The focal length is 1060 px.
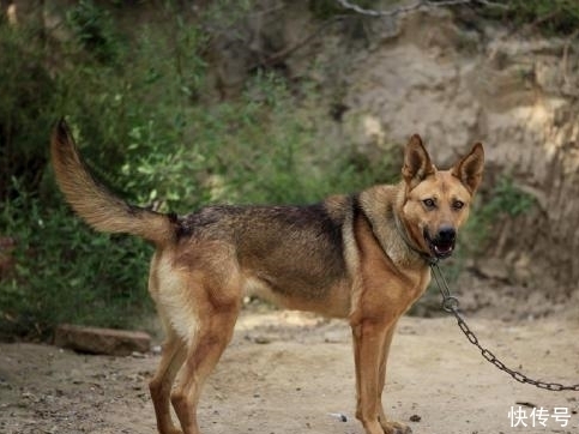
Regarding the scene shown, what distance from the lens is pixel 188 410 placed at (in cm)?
572

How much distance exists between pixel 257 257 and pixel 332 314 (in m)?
0.60

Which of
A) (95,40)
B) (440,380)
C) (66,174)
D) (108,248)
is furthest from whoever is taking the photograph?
(95,40)

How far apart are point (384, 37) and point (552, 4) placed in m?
1.79

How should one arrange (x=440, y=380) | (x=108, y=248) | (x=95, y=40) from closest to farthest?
1. (x=440, y=380)
2. (x=108, y=248)
3. (x=95, y=40)

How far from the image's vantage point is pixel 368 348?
5969 millimetres

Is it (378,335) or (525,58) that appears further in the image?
(525,58)

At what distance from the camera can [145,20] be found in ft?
36.8

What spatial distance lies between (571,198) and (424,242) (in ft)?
17.2

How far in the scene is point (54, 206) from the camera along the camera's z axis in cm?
950

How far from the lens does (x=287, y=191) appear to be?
9905 mm

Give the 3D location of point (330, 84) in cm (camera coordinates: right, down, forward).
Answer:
(44, -142, 1134)

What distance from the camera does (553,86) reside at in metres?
10.8

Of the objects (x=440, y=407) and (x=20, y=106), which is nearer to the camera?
(x=440, y=407)

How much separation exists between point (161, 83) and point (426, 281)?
15.5ft

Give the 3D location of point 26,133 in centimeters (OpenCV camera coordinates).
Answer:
(-236, -75, 959)

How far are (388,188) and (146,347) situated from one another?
2.77 metres

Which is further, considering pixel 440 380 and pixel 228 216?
pixel 440 380

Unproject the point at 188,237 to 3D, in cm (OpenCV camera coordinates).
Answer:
(-56, 12, 589)

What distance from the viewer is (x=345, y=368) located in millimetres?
7729

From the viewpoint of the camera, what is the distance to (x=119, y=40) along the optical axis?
10.6m

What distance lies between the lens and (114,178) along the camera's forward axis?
9511 mm

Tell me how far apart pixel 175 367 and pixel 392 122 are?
18.3ft
